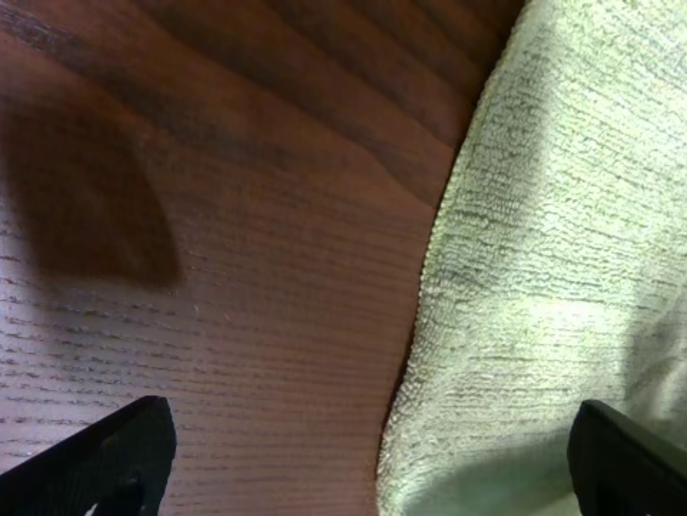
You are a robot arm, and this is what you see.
**Estimate how far from the lens the point at (450, 304) is.
A. 27.7 inches
B. 6.5 inches
C. 13.5 inches**
B.

**What's the camera's distance to the point at (398, 340)?
A. 11.3 inches
B. 6.3 inches**
B.

**am i right that the point at (72, 232) is further from camera than the point at (332, 270)
A. No
B. Yes**
A.

**Please tell me the depth of the point at (594, 230) as seen from the camera.
A. 7.4 inches
B. 15.7 inches
C. 33.5 inches
D. 71.4 inches**
A.

**camera to the point at (222, 215) distance pls
A. 4.7 inches
B. 8.7 inches**
A.

**How far back from the lens is the point at (195, 169)?
A. 4.5 inches
B. 6.5 inches**
A.

**I'd like to know the distance between the point at (450, 304) and the point at (72, 232).
A. 2.3 inches
B. 4.6 inches**
B.

